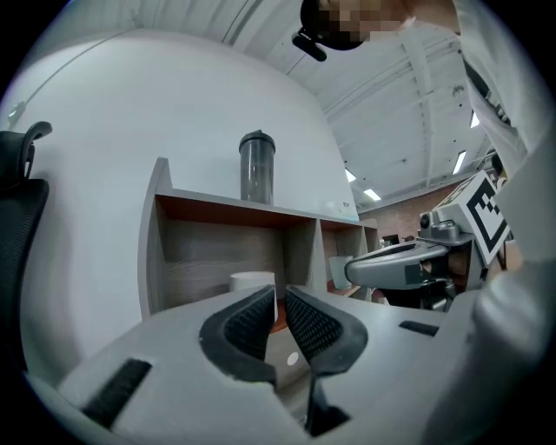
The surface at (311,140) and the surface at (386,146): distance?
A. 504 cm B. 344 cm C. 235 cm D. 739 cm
C
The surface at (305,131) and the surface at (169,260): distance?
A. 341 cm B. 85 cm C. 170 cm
B
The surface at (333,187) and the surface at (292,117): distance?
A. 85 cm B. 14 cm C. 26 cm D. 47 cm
D
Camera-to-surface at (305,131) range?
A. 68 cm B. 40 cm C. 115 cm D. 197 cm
A
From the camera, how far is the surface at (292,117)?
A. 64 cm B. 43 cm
A
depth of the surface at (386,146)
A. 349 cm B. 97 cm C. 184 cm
C
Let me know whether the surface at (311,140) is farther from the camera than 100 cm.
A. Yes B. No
B
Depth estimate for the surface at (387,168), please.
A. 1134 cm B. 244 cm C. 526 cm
B
